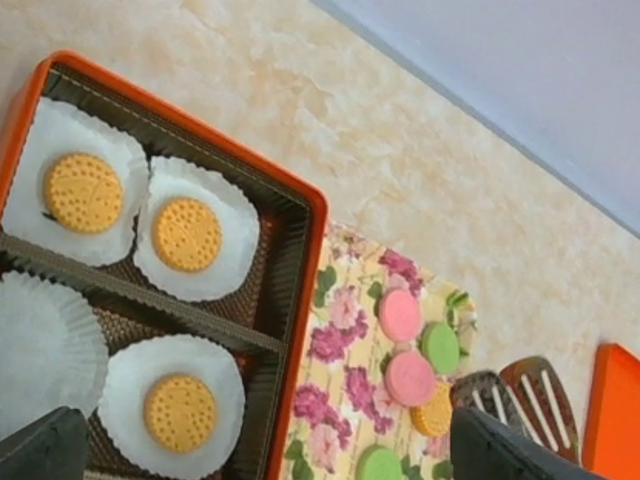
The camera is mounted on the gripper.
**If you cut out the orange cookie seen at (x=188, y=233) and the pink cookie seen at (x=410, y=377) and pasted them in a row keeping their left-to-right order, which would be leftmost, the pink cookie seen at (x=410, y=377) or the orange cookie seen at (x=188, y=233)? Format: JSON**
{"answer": "the orange cookie"}

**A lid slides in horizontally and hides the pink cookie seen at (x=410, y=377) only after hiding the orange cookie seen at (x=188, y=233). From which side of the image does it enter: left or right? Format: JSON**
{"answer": "left"}

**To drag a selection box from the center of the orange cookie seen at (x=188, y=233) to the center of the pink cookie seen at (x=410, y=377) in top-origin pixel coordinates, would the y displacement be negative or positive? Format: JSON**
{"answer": "positive"}

